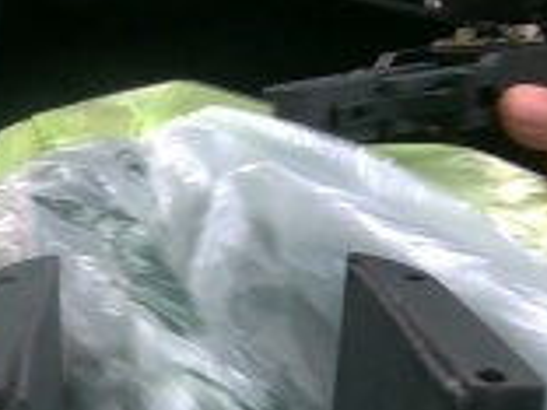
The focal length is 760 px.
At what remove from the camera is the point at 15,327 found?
8.2cm

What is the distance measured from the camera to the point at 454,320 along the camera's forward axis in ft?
0.292

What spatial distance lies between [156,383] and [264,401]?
0.016 metres

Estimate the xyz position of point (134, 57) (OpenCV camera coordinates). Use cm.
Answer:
(-28.3, -29.7, 154.1)

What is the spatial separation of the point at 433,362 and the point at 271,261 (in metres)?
0.059

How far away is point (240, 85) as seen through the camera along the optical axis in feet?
4.752

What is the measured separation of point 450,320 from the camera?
0.292 feet

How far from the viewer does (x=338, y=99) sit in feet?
0.921

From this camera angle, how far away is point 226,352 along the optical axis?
121 mm

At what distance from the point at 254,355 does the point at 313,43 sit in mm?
1301

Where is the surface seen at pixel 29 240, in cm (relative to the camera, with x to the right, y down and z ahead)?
(-4.8, 0.7, 14.3)

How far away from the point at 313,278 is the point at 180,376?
0.107 feet

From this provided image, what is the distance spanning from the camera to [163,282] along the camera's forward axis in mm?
136

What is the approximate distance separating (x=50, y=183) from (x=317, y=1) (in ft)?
4.153

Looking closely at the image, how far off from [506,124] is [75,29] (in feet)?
4.693

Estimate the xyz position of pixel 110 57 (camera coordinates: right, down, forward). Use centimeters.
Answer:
(-33.9, -30.4, 156.3)

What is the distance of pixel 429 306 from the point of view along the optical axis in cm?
9.3

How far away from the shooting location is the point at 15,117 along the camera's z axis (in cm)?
166.7
